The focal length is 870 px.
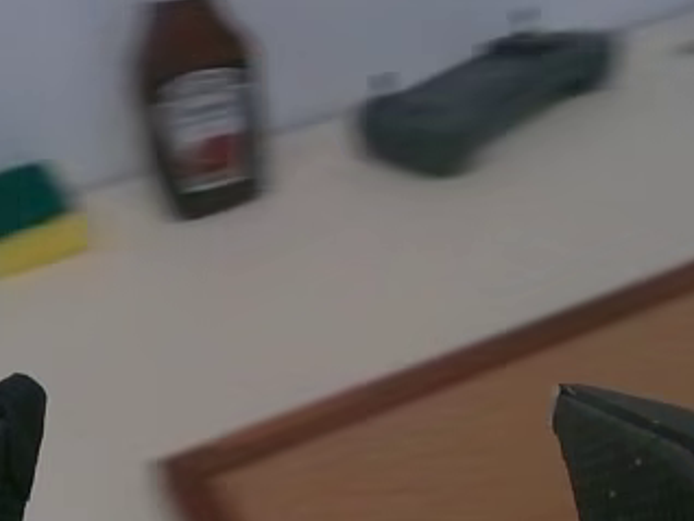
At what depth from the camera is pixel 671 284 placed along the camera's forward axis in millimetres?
414

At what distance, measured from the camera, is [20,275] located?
0.500 metres

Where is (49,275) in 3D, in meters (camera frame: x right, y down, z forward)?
(-0.178, 0.009, 0.497)

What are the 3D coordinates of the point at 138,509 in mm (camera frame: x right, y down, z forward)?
(-79, 95, 314)

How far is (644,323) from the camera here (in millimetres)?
389

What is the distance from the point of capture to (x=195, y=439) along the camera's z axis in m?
0.350

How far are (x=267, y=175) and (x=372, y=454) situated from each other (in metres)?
0.312

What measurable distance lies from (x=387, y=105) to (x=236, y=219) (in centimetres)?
13.5

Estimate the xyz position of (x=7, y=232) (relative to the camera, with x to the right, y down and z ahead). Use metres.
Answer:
(-0.203, -0.017, 0.497)

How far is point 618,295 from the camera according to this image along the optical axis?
41.0 cm

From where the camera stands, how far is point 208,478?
31.5 centimetres

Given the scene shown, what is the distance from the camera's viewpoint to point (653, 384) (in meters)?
0.349

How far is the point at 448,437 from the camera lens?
1.084ft

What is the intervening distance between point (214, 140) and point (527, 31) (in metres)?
0.332

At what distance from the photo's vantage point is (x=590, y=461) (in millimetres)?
99
